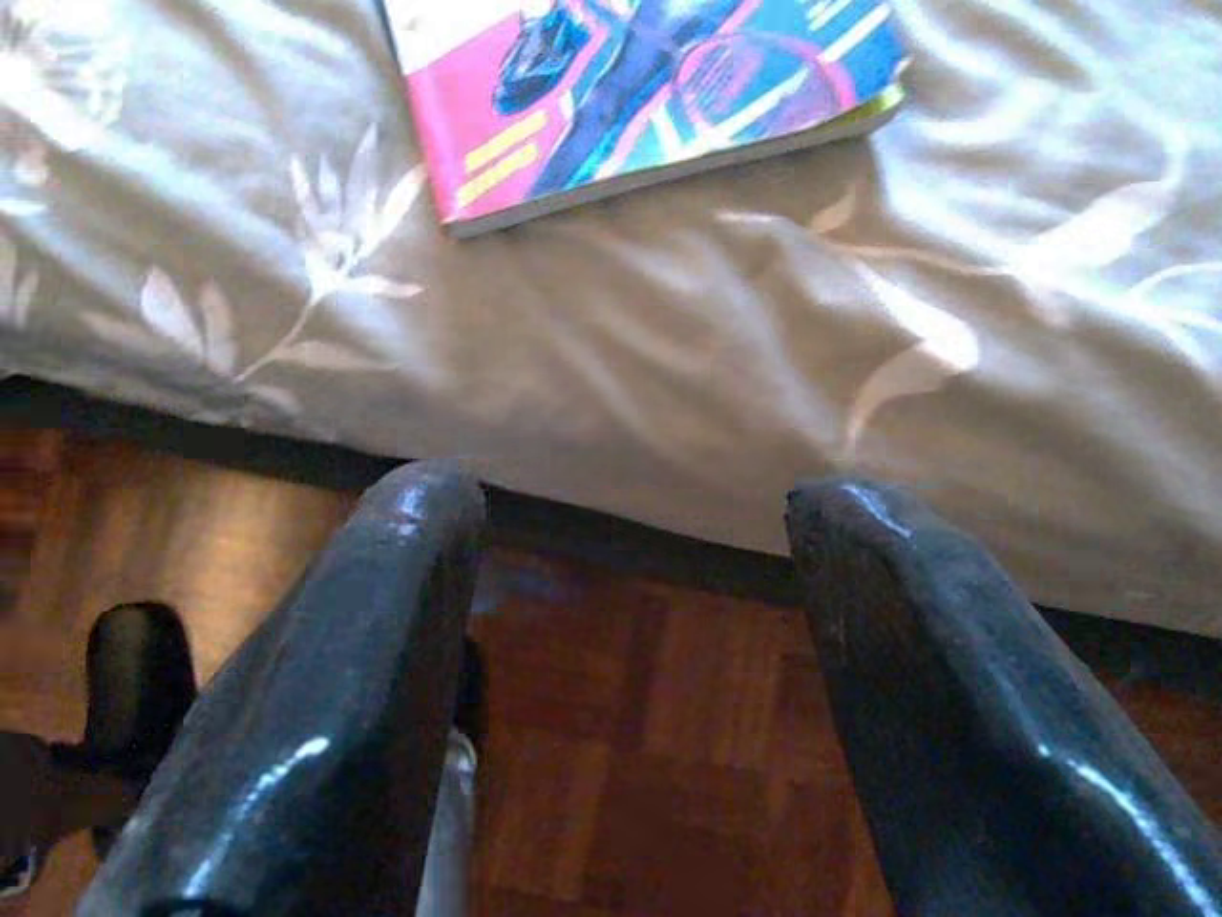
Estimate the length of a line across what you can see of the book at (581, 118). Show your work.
Physical size: about 14.6 cm
Edge pixels: (415, 118), (884, 118)
Apparent size = 884 - 415 = 469 px
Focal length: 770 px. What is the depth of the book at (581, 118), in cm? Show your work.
Distance = focal length * physical size / apparent size = 770 * 14.6 / 469 = 24.0 cm
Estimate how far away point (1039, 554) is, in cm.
29.3
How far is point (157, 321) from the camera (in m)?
0.260
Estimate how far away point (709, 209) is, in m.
0.243
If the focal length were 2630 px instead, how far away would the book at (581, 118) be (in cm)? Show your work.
Distance = focal length * physical size / apparent size = 2630 * 14.6 / 469 = 81.9 cm
